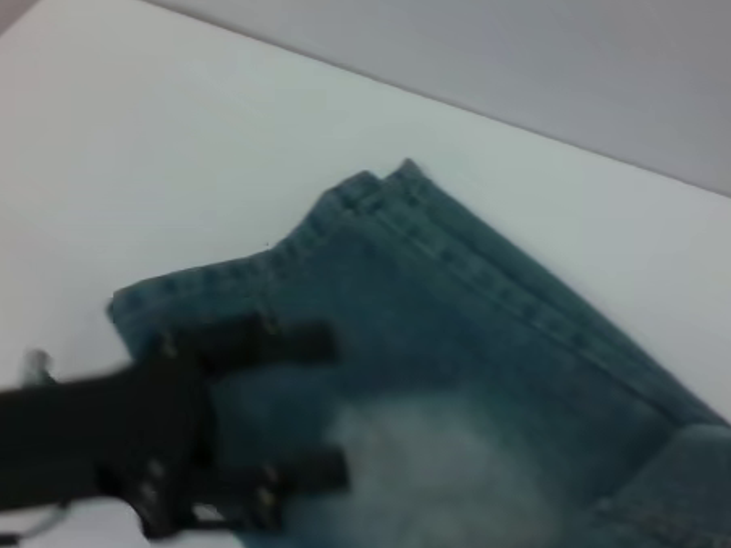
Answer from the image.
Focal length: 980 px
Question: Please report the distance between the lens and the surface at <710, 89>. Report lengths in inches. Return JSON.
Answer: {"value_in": 16}

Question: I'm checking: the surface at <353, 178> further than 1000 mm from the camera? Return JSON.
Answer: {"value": false}

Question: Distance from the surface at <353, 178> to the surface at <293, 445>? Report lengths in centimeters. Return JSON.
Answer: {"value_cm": 16}

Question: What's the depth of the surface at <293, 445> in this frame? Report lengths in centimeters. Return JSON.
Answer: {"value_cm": 48}

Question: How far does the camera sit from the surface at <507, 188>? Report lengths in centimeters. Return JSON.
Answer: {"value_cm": 53}

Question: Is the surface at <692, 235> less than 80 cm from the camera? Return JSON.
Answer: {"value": true}

